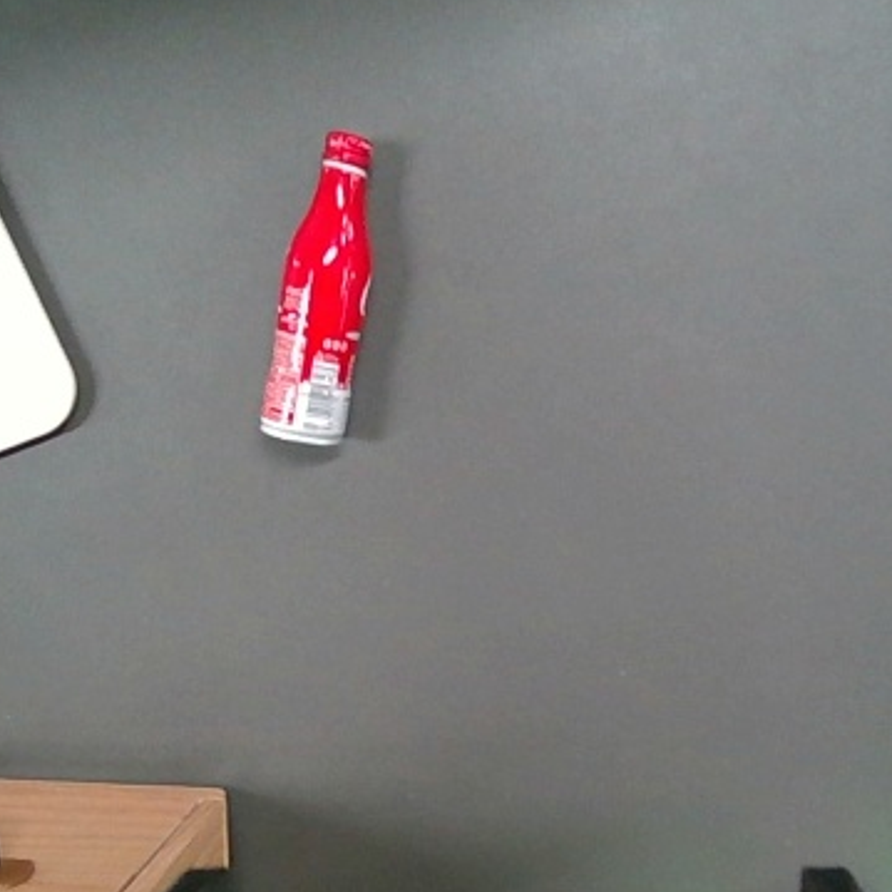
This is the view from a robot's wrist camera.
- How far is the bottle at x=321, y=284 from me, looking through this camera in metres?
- 0.572 metres
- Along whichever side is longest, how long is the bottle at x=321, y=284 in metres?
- 0.185 metres
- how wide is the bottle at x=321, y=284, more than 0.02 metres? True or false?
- True
